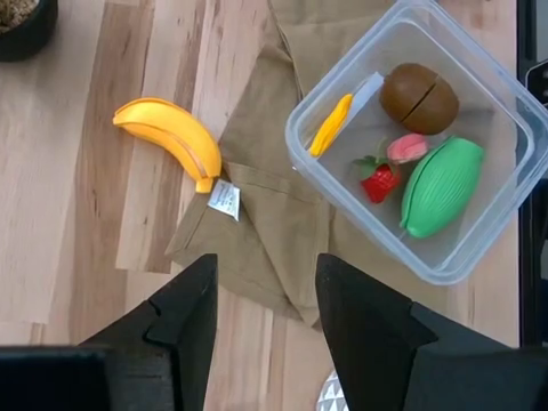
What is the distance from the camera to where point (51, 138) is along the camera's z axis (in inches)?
11.38

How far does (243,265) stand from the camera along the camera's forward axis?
308 millimetres

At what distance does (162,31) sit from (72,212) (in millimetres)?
178

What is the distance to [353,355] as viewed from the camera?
0.270 feet

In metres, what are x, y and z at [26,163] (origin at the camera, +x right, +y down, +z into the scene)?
(-0.201, -0.034, 0.282)

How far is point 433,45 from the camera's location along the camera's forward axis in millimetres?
317

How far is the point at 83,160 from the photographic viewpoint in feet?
0.96

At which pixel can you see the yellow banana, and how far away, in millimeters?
(176, 136), 283 millimeters

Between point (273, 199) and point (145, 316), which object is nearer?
point (145, 316)

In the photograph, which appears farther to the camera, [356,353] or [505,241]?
[505,241]

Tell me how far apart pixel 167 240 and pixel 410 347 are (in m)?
0.26

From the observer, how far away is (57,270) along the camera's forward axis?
0.905ft

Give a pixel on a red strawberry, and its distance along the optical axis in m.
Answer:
(379,182), 0.316 m

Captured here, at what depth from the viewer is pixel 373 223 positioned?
10.60 inches

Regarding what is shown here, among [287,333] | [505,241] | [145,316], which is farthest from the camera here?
[505,241]

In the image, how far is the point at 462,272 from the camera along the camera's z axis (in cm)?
27.4

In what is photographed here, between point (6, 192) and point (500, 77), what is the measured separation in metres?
0.41

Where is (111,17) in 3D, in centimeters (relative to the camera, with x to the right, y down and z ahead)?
(-14.4, -16.7, 31.5)

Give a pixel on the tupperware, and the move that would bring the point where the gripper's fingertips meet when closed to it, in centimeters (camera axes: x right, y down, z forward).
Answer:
(532, 171), offset (19.8, -4.6, 19.2)

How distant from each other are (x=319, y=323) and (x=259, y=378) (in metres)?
0.07

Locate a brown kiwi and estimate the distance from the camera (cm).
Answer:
(418, 96), 31.3 cm
